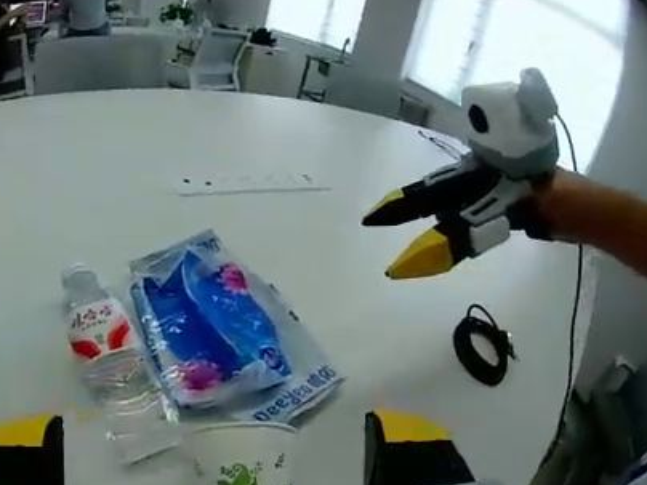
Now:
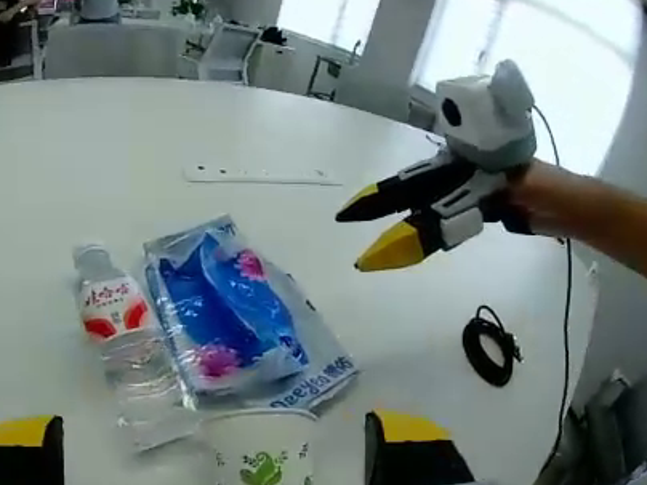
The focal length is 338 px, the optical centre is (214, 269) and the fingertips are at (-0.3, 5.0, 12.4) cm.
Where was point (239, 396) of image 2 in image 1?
[221, 408]
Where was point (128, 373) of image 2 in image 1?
[113, 391]
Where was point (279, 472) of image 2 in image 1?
[255, 483]
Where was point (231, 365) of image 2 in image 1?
[214, 379]
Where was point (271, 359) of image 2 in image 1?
[250, 373]
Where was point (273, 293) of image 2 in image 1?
[256, 305]
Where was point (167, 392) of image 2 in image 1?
[149, 408]
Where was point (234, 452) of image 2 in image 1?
[212, 463]
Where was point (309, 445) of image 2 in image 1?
[286, 456]
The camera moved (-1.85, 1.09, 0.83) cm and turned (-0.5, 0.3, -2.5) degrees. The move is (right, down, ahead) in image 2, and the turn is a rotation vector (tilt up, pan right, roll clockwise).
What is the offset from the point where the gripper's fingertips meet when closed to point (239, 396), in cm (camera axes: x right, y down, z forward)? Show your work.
Same point in image 1: (221, 408)
Lens distortion: small
Corrected for the turn = (221, 408) rotated by (0.5, -0.3, 2.5) degrees = (213, 405)
Shift in x = 213 - 239 = -26 px
Pixels from centre = 213 - 214 = -1 px
Depth = (focal length * move right - pixels from centre * move ahead) / shift = (338 * (-1.85) - (-1) * 0.83) / (-26) = (-625.3 - (-0.83)) / (-26) = -624.47 / (-26) = 24.0 cm
Right of the camera: about 1.8 cm
Down from the camera: about 9.4 cm
From the fingertips = (right, down, depth) - fingertips = (1.8, 9.4, 24.0) - (-0.3, 5.0, 12.4) = (2.1, 4.4, 11.6) cm
Between the fingers? no
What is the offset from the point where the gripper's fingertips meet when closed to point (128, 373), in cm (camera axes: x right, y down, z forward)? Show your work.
Same point in image 1: (113, 391)
Lens distortion: too large to triangulate
Estimated depth: about 19.9 cm
Right of the camera: about -5.4 cm
Down from the camera: about 6.5 cm
From the fingertips = (right, down, depth) - fingertips = (-5.4, 6.5, 19.9) - (-0.3, 5.0, 12.4) = (-5.1, 1.5, 7.5) cm
Between the fingers? no
